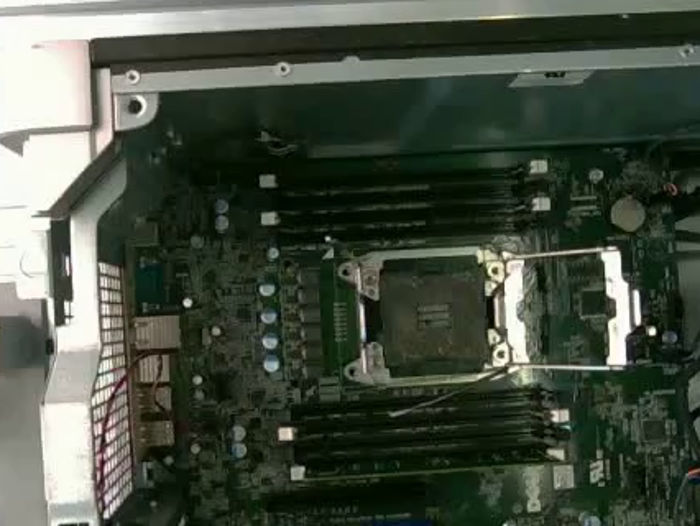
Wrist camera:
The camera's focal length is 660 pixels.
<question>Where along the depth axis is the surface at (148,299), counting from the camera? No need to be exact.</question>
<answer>Around 35 cm.</answer>
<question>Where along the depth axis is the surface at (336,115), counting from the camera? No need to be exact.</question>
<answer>Around 28 cm.</answer>
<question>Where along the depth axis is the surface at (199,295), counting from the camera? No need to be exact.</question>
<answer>Around 35 cm.</answer>
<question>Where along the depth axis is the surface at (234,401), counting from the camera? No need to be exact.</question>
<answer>Around 35 cm.</answer>
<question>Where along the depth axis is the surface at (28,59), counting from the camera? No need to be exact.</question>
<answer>Around 21 cm.</answer>
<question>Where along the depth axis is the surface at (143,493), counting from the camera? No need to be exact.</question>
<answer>Around 32 cm.</answer>
